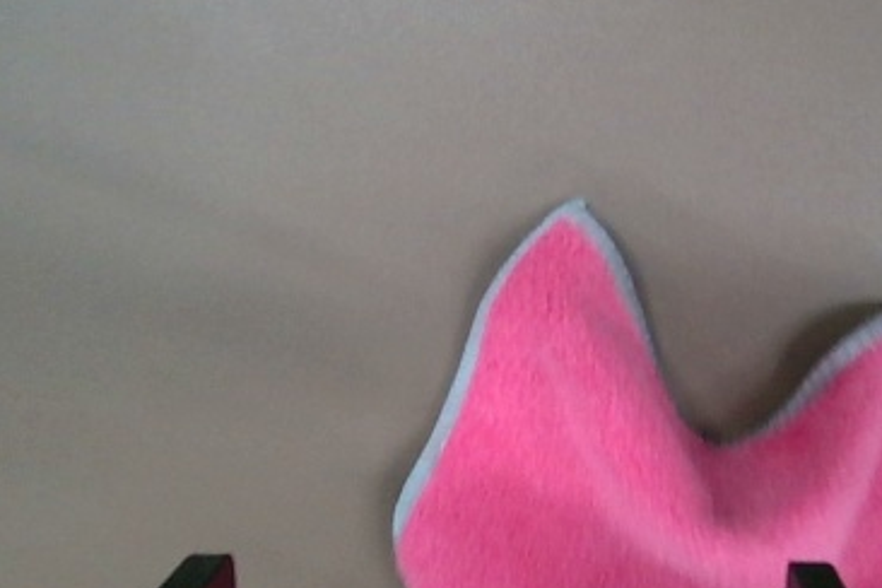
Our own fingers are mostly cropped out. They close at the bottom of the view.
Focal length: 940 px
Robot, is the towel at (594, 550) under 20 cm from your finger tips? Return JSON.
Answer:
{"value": true}
